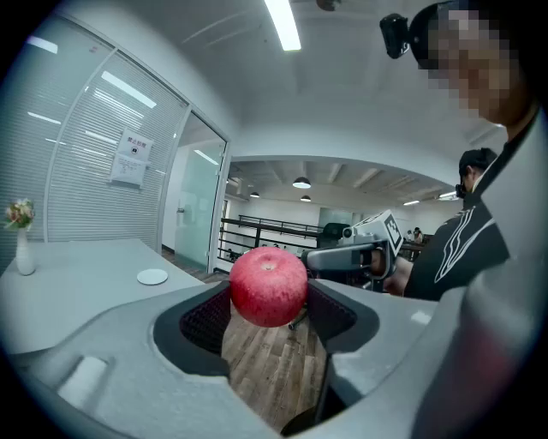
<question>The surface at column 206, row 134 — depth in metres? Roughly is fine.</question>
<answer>1.7</answer>
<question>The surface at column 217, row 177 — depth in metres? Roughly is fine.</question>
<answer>2.1</answer>
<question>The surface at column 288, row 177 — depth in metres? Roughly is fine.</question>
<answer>5.9</answer>
